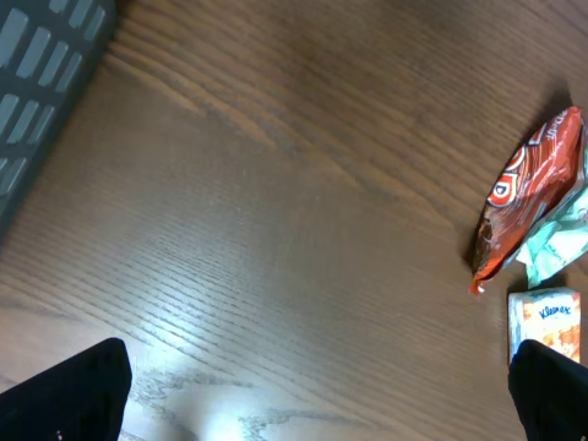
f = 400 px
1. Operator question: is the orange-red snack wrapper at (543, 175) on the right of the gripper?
Yes.
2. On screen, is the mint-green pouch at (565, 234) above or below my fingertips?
Above.
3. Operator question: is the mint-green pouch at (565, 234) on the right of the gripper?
Yes.
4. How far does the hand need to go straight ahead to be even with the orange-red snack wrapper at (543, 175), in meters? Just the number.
0.225
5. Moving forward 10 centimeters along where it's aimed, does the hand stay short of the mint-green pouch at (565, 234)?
Yes.
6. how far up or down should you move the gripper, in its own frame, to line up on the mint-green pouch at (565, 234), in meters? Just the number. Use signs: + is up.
-0.069
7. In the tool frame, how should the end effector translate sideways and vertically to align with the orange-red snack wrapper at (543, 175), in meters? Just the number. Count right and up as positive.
(0.176, -0.032)
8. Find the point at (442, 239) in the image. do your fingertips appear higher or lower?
Lower.
